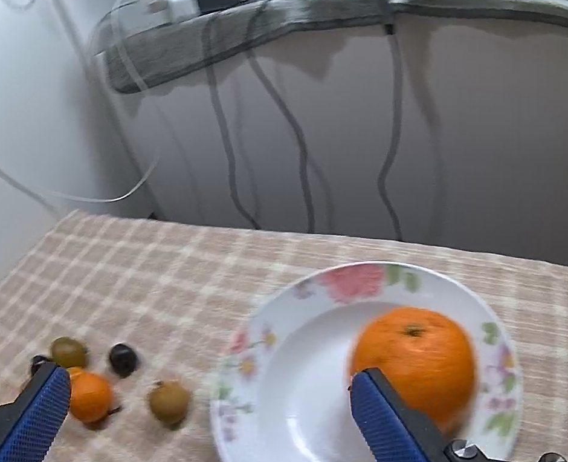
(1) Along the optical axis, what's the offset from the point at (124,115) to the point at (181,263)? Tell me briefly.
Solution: About -214 mm.
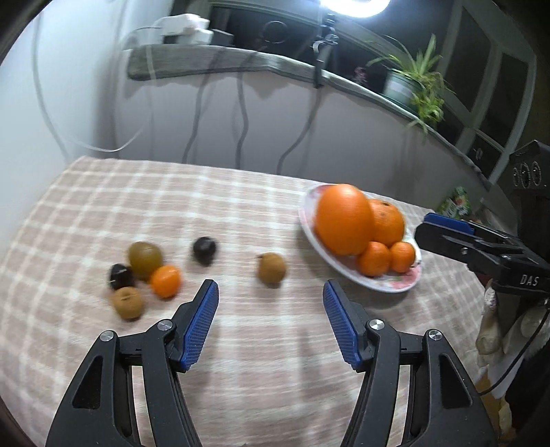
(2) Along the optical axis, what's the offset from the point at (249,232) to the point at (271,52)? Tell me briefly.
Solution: About 146 mm.
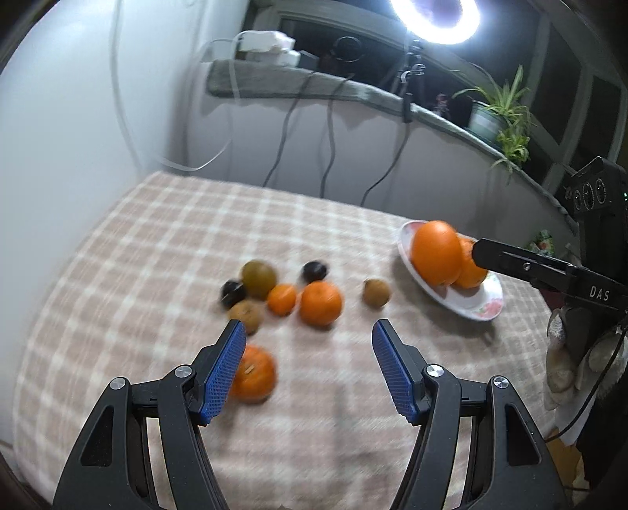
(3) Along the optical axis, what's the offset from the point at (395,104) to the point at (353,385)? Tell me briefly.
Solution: About -234 mm.
